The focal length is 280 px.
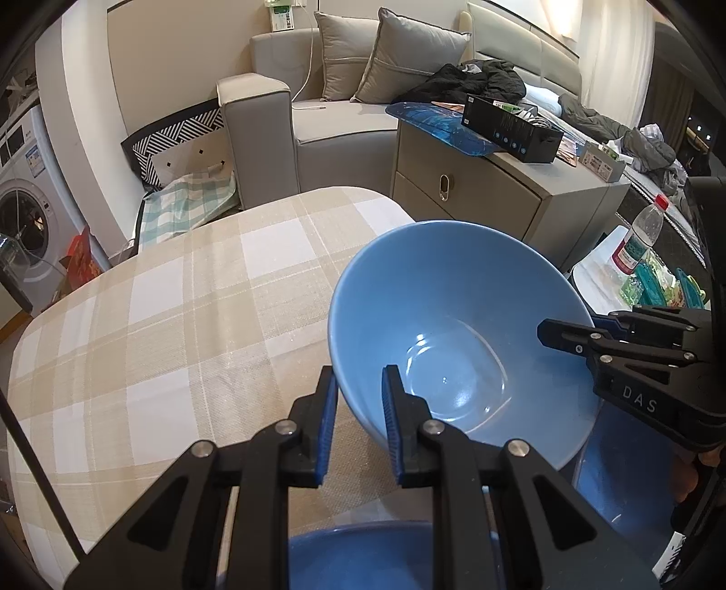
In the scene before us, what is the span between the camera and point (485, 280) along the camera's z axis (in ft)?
0.65

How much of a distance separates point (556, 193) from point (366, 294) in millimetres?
387

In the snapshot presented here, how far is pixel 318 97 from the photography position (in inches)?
41.26

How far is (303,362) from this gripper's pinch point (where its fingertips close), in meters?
0.10

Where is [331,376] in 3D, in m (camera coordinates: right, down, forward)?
(-0.012, 0.031, 0.113)

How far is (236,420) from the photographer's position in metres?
0.18

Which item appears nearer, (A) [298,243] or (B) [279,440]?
(B) [279,440]

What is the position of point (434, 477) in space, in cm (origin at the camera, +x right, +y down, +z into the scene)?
(2.1, 4.9, 6.5)

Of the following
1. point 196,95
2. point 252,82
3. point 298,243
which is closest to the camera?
point 298,243

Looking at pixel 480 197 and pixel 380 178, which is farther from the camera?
pixel 380 178

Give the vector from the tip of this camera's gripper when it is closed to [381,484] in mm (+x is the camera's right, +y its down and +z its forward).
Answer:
(14, 91, 31)

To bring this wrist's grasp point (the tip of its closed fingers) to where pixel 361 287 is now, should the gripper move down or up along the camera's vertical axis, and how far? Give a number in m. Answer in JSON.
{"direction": "up", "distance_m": 0.043}

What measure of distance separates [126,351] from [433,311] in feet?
0.98

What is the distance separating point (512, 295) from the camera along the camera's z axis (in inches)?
7.51

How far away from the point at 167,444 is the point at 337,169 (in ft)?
2.82

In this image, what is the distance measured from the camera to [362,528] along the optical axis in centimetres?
8.2

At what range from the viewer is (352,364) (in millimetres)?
137

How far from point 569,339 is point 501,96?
124.2cm

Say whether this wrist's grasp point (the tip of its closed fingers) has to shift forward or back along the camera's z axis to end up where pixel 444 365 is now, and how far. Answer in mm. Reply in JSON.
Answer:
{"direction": "forward", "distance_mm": 72}

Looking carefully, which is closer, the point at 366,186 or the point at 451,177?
the point at 451,177

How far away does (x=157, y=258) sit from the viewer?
28.1 centimetres

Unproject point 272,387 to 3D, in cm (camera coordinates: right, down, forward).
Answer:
(-6.9, 6.7, 20.2)

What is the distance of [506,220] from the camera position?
17.16 inches

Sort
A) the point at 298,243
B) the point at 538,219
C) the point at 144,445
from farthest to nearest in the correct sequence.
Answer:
the point at 538,219
the point at 298,243
the point at 144,445

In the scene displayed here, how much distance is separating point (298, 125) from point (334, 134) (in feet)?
0.50

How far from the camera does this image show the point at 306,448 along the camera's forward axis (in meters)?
0.07

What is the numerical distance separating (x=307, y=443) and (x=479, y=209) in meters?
0.53
